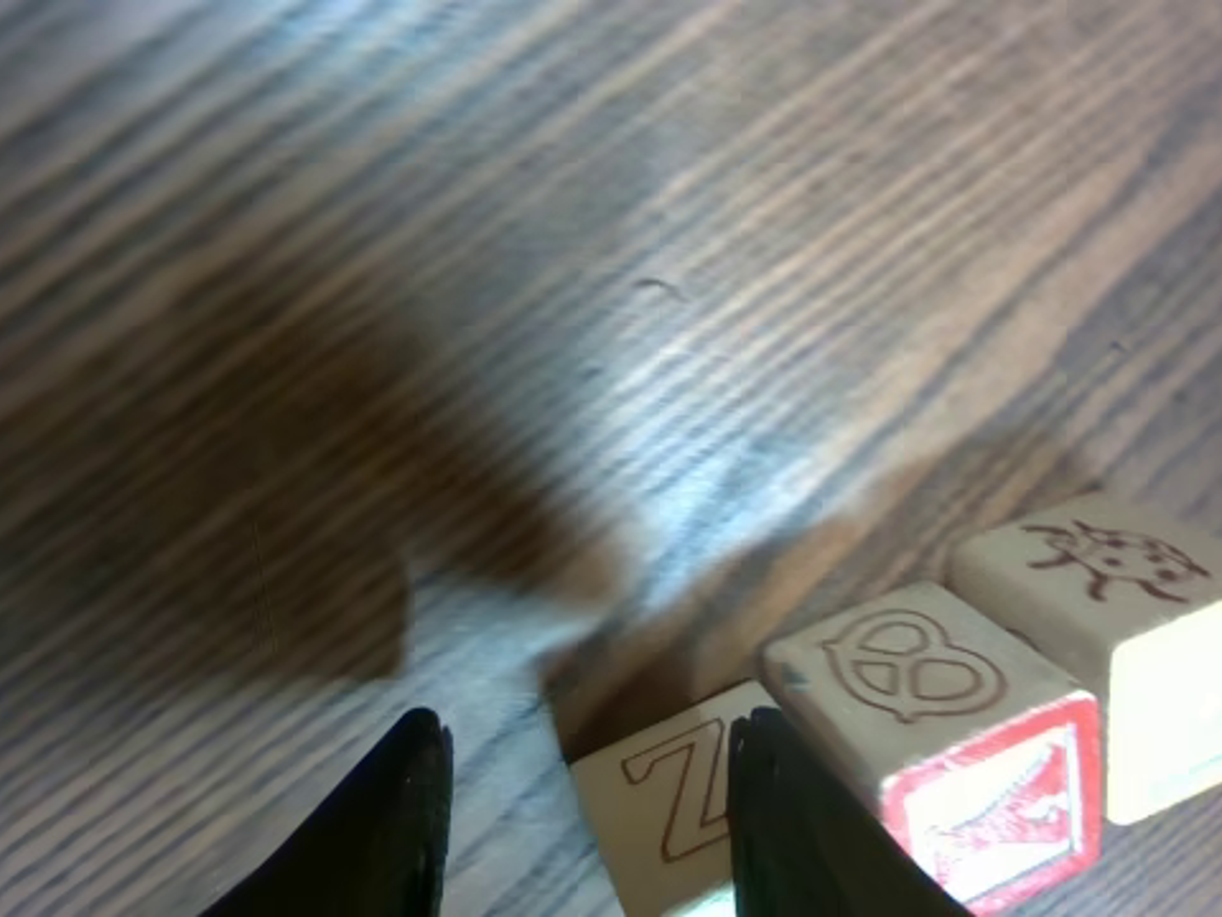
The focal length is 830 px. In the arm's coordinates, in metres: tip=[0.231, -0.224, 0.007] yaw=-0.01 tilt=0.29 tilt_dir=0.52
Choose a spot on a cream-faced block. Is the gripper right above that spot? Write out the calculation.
Cream-faced block: pixel (647, 780)
Where the gripper would land: (540, 669)
Gap right in the image: about 0.013 m
Gap up in the image: about -0.014 m
Image right, in the arm's axes = (cos(yaw), sin(yaw)) = (cos(-0.01), sin(-0.01)) = (1.000, -0.010)
Image up, in the arm's axes = (-sin(yaw), cos(yaw)) = (0.010, 1.000)
Move = gap right * image right + gap up * image up = 0.013 * (1.000, -0.010) + (-0.014) * (0.010, 1.000) = (0.013, -0.014) m
New position = tip + move = (0.231, -0.224) + (0.013, -0.014) = (0.244, -0.238) m
Length of the move = sqrt(0.013^2 + (-0.014)^2) = 0.019 m
Lined up (within 0.02 m)? 0.019 < 0.02, so yes
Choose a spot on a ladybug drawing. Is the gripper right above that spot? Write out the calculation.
Ladybug drawing: pixel (1134, 559)
Where the gripper would land: (540, 669)
Gap right in the image: about 0.078 m
Gap up in the image: about 0.016 m
Image right, in the arm's axes = (cos(yaw), sin(yaw)) = (cos(-0.01), sin(-0.01)) = (1.000, -0.010)
Image up, in the arm's axes = (-sin(yaw), cos(yaw)) = (0.010, 1.000)
Move = gap right * image right + gap up * image up = 0.078 * (1.000, -0.010) + 0.016 * (0.010, 1.000) = (0.078, 0.015) m
New position = tip + move = (0.231, -0.224) + (0.078, 0.015) = (0.309, -0.209) m
Length of the move = sqrt(0.078^2 + 0.015^2) = 0.079 m
Lined up (within 0.02 m)? 0.079 >= 0.02, so no
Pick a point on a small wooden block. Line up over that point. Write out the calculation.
Small wooden block: pixel (1169, 615)
Where the gripper would land: (540, 669)
Gap right in the image: about 0.073 m
Gap up in the image: about 0.014 m
Image right, in the arm's axes = (cos(yaw), sin(yaw)) = (cos(-0.01), sin(-0.01)) = (1.000, -0.010)
Image up, in the arm's axes = (-sin(yaw), cos(yaw)) = (0.010, 1.000)
Move = gap right * image right + gap up * image up = 0.073 * (1.000, -0.010) + 0.014 * (0.010, 1.000) = (0.073, 0.013) m
New position = tip + move = (0.231, -0.224) + (0.073, 0.013) = (0.304, -0.211) m
Length of the move = sqrt(0.073^2 + 0.013^2) = 0.074 m
Already lined up (within 0.02 m)? 0.074 >= 0.02, so no
